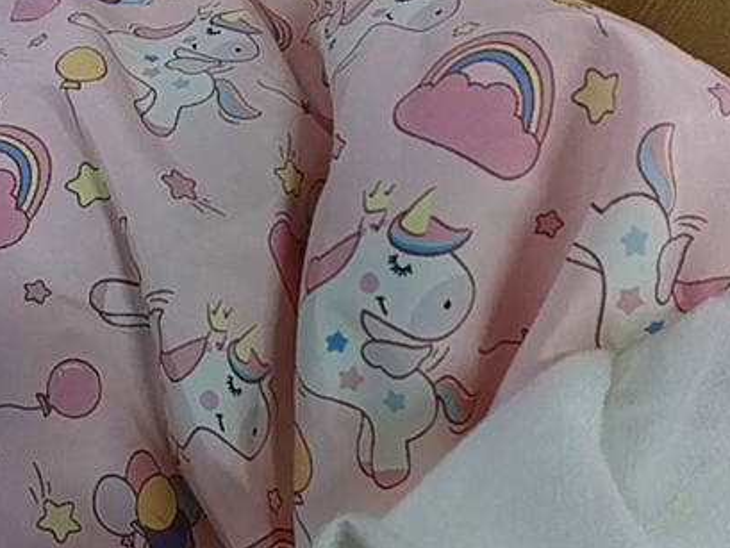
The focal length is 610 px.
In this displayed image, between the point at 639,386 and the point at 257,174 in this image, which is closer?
the point at 639,386

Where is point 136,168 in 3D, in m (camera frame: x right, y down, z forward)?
(-0.056, -0.026, 0.140)

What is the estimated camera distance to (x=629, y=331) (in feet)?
0.331

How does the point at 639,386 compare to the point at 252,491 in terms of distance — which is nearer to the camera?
the point at 639,386

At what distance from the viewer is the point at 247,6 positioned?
7.34 inches

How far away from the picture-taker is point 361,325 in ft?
0.390

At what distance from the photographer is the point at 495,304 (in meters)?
0.114

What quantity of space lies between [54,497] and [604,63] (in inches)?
6.06

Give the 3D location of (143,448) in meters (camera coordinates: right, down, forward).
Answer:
(-0.051, 0.041, 0.131)

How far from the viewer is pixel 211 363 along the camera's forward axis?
0.128 metres

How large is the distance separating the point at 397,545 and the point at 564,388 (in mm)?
36

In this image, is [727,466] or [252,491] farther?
[252,491]

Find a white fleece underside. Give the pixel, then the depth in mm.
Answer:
(729, 509), 81 mm

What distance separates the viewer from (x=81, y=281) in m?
0.132

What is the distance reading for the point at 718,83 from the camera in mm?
115

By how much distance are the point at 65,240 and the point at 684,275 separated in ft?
0.441

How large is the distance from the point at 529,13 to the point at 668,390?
8.4 cm

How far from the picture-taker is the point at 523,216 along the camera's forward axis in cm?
11.4
